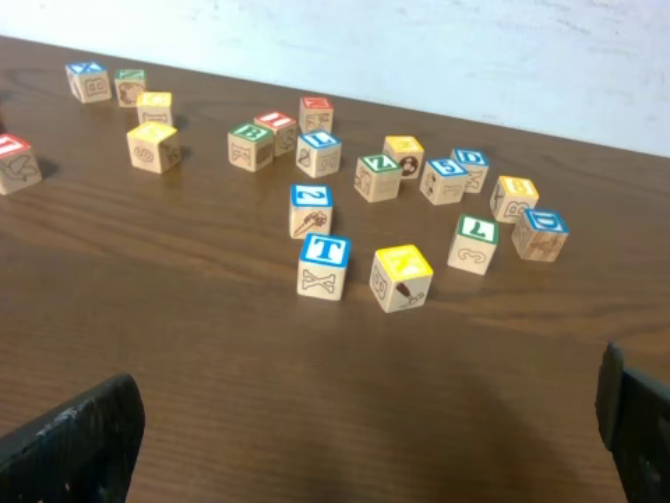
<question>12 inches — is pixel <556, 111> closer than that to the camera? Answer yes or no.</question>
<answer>No.</answer>
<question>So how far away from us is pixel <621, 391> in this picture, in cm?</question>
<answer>Around 8.4 centimeters.</answer>
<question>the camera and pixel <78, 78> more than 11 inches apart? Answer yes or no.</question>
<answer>Yes.</answer>
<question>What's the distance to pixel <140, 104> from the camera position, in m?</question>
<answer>Approximately 0.428 meters.</answer>
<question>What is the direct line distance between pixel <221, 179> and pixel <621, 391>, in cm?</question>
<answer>That's roughly 35.8 centimeters.</answer>
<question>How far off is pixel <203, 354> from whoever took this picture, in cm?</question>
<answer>25.9 centimeters from the camera.</answer>
